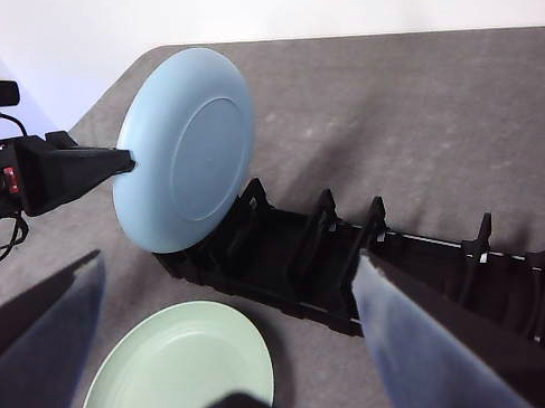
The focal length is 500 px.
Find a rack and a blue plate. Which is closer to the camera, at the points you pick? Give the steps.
Rack: pixel (312, 257), depth ≈ 52.7 cm
Blue plate: pixel (190, 146), depth ≈ 43.3 cm
Compare the depths: 43.3 < 52.7
Closer: blue plate
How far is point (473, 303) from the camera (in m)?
0.444
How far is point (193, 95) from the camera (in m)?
0.417
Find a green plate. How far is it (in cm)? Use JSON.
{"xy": [179, 375], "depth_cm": 51.5}
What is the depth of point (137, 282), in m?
0.634
